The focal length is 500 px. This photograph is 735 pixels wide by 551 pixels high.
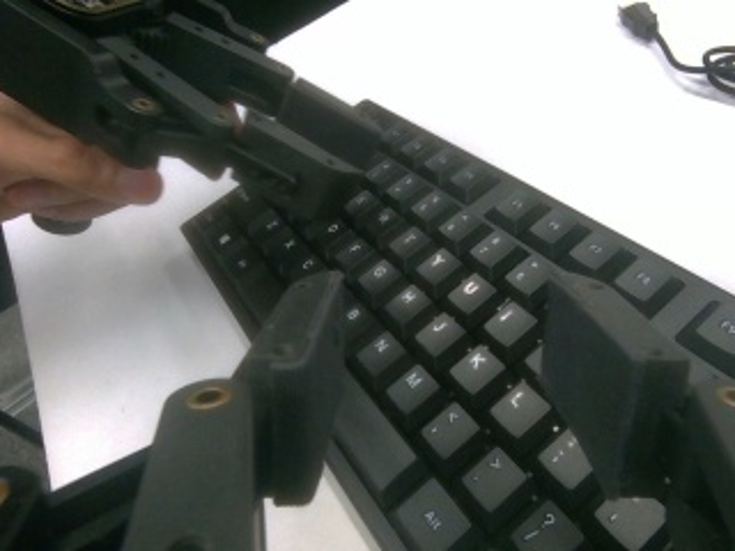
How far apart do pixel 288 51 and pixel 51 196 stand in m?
0.263

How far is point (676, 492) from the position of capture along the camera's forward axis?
6.6 cm

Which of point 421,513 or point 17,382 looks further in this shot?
point 17,382

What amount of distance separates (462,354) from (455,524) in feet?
0.174

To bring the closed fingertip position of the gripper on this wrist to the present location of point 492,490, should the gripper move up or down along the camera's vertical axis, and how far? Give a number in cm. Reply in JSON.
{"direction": "down", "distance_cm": 5.1}

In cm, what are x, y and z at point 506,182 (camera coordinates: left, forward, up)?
(-5.9, 20.9, 4.0)

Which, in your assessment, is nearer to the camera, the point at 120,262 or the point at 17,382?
the point at 120,262

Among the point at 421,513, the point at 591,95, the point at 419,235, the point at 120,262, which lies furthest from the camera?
the point at 120,262

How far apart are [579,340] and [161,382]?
7.57 inches

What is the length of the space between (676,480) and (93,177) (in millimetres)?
202

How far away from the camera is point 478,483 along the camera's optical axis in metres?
0.134

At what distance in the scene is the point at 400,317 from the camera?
0.179 meters

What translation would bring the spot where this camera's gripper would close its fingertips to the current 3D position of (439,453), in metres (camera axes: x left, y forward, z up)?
(-0.005, 0.032, -0.045)

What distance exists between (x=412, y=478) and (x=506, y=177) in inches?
5.08

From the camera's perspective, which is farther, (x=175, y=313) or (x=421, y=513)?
(x=175, y=313)

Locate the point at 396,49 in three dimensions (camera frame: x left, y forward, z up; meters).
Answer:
(-0.021, 0.362, 0.165)

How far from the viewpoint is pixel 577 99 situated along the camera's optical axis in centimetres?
26.2

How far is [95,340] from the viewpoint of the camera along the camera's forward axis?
256 millimetres

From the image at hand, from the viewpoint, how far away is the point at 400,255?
7.79 inches

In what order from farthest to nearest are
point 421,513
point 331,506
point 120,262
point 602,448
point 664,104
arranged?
point 120,262 > point 664,104 > point 331,506 > point 421,513 > point 602,448

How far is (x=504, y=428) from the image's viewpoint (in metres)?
0.142

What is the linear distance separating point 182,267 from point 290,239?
0.078m

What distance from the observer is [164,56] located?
19.7 centimetres

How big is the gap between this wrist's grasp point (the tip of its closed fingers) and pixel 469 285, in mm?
69

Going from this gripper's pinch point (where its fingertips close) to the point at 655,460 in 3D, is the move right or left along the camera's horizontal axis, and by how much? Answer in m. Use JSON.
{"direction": "right", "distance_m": 0.025}

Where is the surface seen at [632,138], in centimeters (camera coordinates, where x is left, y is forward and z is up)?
(-12.7, 23.0, 6.6)

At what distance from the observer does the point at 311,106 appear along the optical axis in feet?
0.659
